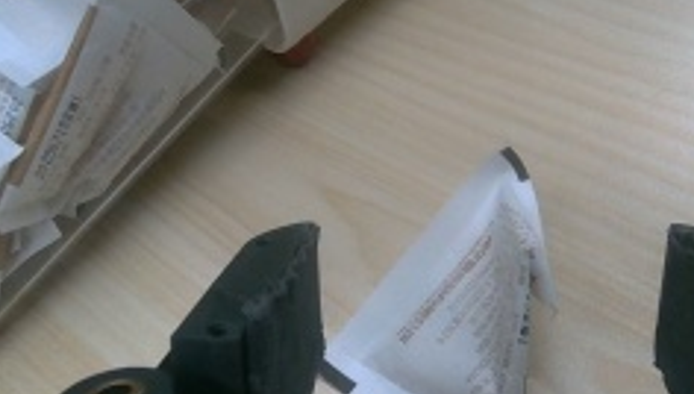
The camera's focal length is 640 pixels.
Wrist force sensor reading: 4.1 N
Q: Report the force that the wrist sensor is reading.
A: The wrist sensor is reading a force of 4.1 N.
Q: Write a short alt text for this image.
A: A robot gripper hovers over a white printed packet on a pale wood-grain surface, beside a clear container of similar packets.
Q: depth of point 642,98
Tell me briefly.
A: The camera sees point 642,98 at a depth of 7.2in.
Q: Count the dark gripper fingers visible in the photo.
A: There are two dark gripper fingers in view.
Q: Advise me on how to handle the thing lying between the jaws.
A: Pinch it gently to avoid tearing it.
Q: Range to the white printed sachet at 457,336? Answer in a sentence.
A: The distance between the camera and the white printed sachet at 457,336 comes out to 5.4in.
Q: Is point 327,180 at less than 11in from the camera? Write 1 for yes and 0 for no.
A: 1
